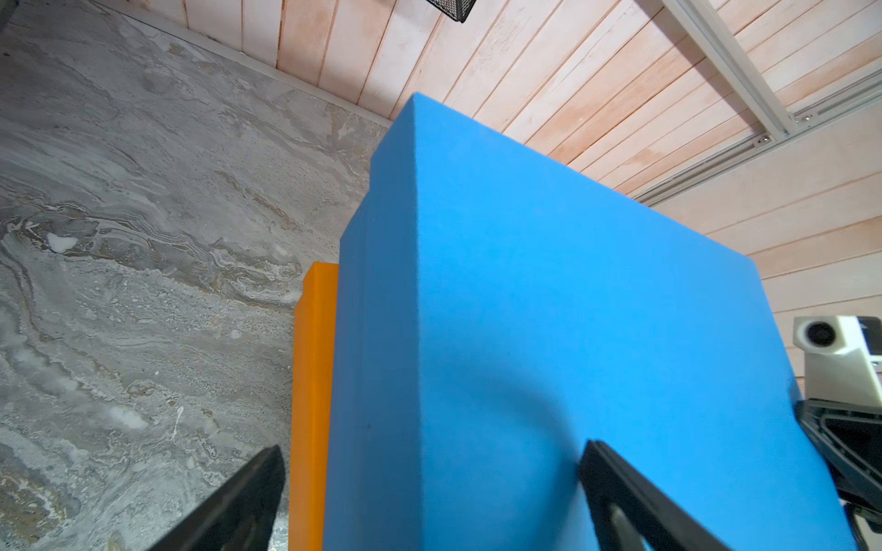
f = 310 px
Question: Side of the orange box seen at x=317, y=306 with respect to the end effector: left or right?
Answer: left

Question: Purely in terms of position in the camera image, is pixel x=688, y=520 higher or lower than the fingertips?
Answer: lower

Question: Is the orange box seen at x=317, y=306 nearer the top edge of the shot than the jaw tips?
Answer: yes

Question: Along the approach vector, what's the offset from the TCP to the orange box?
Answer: 10.0 cm

